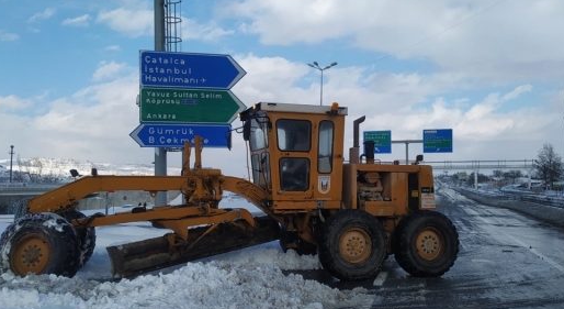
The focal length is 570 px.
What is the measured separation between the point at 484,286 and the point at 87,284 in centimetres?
625

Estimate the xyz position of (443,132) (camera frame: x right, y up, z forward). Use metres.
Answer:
(12.58, 1.70, 44.16)

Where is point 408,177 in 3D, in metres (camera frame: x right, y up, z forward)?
(2.53, -0.46, 11.32)

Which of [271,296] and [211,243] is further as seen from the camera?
[211,243]

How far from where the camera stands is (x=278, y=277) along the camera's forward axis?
27.9 feet

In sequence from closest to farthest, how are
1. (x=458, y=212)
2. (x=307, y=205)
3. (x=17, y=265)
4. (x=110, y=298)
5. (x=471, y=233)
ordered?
(x=110, y=298)
(x=17, y=265)
(x=307, y=205)
(x=471, y=233)
(x=458, y=212)

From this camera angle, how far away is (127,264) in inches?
367

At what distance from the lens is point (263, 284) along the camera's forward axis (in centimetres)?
798

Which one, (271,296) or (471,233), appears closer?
(271,296)

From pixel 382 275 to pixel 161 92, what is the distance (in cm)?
650

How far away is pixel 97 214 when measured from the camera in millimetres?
9923

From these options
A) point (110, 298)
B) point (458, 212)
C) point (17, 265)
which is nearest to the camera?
point (110, 298)

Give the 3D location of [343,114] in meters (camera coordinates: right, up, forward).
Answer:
(1.15, 0.73, 10.56)

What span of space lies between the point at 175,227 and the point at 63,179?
70597mm

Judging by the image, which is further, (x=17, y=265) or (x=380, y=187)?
(x=380, y=187)

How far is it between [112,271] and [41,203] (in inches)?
68.0

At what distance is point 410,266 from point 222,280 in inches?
161

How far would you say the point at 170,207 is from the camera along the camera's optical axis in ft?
32.6

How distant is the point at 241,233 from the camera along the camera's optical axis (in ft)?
34.8

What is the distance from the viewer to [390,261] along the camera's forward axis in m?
12.6

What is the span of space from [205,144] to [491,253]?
7338 millimetres

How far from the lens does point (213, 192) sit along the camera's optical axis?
10172 millimetres

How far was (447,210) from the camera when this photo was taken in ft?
122
